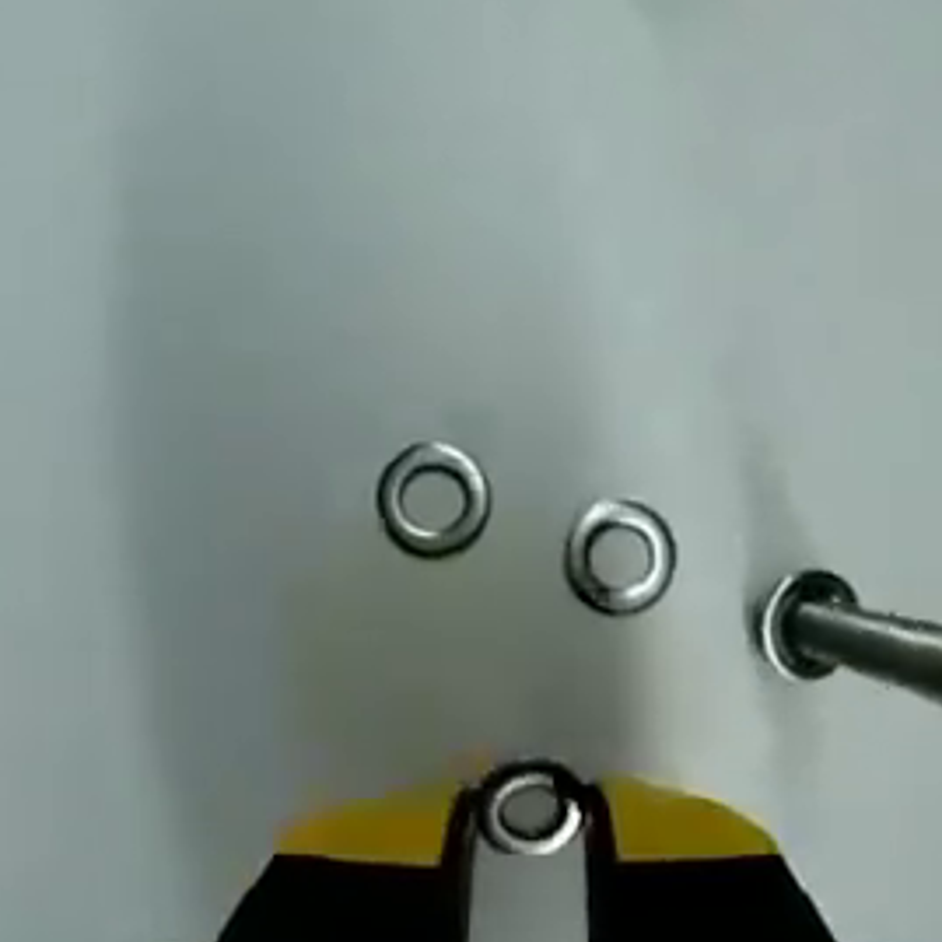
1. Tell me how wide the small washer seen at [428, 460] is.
Approx. 0.7 in.
